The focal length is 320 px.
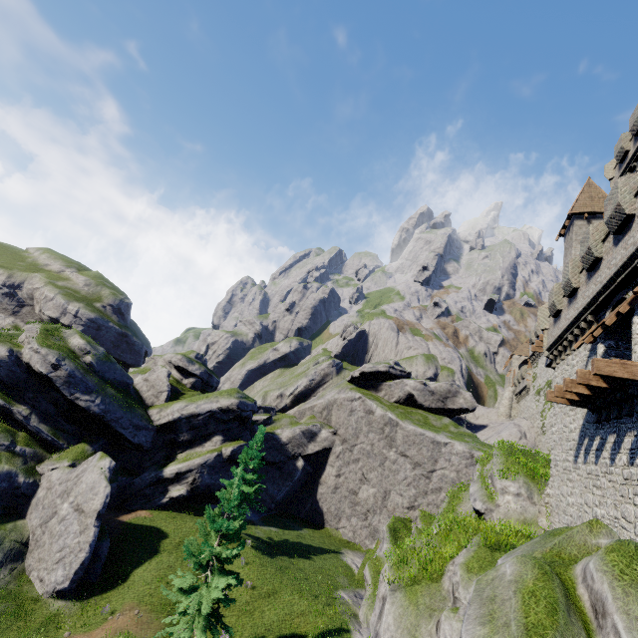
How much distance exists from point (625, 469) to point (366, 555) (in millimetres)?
29694

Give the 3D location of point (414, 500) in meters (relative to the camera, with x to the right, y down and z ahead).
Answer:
(10.68, 20.41, 35.78)

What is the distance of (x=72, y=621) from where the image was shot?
2078cm

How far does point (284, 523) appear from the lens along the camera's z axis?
39.2m

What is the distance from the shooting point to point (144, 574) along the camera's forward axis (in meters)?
24.8

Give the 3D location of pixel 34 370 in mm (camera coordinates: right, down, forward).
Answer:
(-26598, 4798, 29812)

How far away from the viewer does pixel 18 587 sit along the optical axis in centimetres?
2203

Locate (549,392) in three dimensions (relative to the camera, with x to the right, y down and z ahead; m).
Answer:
(11.00, 3.49, 15.20)

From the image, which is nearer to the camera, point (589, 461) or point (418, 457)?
point (589, 461)

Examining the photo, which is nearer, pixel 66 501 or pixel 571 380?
pixel 571 380

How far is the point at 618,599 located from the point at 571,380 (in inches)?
380

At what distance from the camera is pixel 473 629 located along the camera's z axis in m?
5.57

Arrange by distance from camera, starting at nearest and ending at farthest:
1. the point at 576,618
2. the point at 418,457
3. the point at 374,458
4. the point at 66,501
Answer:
the point at 576,618, the point at 66,501, the point at 418,457, the point at 374,458

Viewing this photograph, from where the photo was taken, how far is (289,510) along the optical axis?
4397 centimetres

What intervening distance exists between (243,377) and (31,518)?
155 feet

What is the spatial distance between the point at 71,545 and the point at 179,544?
8399 millimetres

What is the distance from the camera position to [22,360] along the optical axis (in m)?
30.3

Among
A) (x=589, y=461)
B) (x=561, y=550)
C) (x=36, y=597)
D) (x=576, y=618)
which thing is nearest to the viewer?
(x=576, y=618)

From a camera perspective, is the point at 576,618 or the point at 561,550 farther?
the point at 561,550

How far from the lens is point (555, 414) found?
19969 millimetres

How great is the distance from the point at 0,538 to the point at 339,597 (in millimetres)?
26106

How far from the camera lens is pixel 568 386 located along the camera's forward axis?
12.9 meters

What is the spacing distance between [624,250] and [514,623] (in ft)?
45.4
